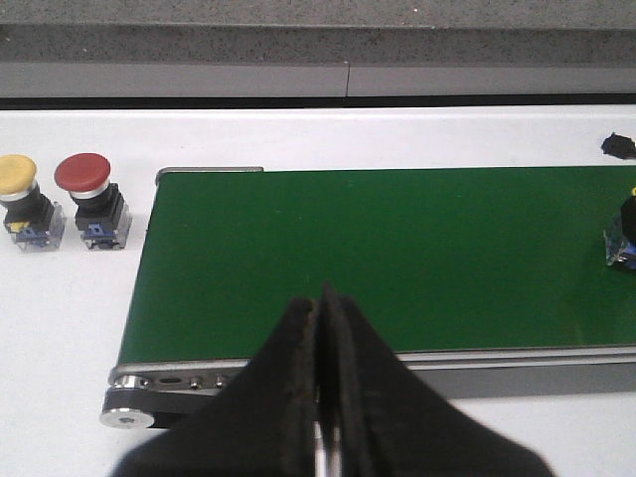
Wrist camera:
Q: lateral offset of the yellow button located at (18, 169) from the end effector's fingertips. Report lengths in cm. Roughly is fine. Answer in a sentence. I need to move sideways to line up with the yellow button located at (18, 169), and the move is 21cm left.
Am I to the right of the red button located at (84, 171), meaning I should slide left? yes
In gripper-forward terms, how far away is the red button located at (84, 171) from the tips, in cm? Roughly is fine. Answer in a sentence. The axial distance from the jaws to the red button located at (84, 171) is 25cm.
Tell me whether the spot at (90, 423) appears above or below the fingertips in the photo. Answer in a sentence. In the photo, the spot at (90, 423) is below the fingertips.
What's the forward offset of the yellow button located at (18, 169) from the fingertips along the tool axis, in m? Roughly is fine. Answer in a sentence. The approach depth from the fingertips to the yellow button located at (18, 169) is about 0.25m.
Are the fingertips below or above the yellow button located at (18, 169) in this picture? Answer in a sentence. The fingertips appear below the yellow button located at (18, 169) in the picture.
